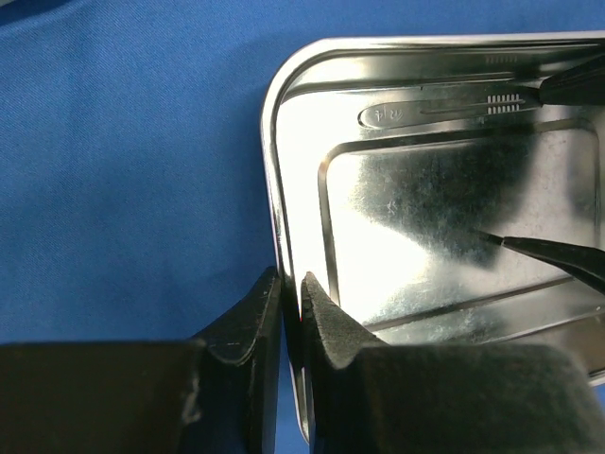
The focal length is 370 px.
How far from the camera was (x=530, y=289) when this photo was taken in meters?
0.208

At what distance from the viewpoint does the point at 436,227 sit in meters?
0.189

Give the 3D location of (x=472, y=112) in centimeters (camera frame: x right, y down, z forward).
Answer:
(8.8, -5.9, 18.4)

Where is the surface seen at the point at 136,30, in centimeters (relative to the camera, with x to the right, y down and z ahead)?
(-6.0, -7.5, 13.8)

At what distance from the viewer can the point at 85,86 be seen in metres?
0.137

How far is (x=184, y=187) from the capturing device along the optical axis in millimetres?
155

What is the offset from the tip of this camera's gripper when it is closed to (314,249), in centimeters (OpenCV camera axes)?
(1.1, -1.0, 2.5)

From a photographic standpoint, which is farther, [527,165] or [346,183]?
[527,165]

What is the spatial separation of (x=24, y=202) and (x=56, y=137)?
28mm

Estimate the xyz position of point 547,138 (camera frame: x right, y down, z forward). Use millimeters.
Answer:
(137, -49, 199)

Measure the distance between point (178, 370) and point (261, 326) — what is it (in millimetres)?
55

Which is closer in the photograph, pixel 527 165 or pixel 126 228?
pixel 126 228

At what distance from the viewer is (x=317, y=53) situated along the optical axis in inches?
4.98

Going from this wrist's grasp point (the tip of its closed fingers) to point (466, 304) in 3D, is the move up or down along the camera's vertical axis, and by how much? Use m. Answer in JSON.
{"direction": "down", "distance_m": 0.021}

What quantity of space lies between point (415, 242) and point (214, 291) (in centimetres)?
10.1

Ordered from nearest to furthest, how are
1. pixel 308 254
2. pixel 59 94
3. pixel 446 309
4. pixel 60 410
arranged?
pixel 60 410, pixel 59 94, pixel 308 254, pixel 446 309

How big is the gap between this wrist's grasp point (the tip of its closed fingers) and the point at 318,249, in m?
0.030

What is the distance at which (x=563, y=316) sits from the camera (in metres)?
0.214

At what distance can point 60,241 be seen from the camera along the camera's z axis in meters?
0.145

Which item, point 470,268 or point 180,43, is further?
point 470,268

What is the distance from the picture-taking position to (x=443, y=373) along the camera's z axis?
3.2 centimetres

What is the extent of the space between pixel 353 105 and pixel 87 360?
0.158 m

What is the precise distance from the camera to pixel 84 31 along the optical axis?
133mm

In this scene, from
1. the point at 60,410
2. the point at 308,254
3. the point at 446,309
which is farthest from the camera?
the point at 446,309

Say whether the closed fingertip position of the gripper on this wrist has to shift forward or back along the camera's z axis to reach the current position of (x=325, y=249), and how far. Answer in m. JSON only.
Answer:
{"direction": "forward", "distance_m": 0.026}

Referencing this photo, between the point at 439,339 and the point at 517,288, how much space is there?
5.5 cm

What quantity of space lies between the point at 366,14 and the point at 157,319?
0.534 feet
